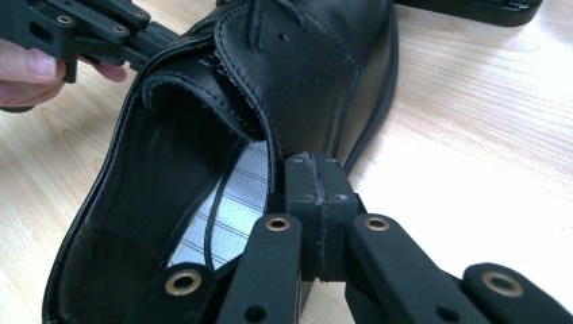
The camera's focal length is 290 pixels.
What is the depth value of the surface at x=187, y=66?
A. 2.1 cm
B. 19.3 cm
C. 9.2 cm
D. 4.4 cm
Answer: C. 9.2 cm
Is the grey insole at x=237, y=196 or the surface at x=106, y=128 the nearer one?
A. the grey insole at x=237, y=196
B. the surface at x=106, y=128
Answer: A. the grey insole at x=237, y=196
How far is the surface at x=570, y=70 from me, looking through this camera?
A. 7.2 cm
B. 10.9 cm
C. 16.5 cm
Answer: C. 16.5 cm
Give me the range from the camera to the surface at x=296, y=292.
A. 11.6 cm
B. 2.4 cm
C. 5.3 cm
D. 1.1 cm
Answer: C. 5.3 cm
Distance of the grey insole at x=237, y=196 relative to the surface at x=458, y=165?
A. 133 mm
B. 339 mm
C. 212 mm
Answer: A. 133 mm
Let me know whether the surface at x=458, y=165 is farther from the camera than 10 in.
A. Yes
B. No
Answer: B. No
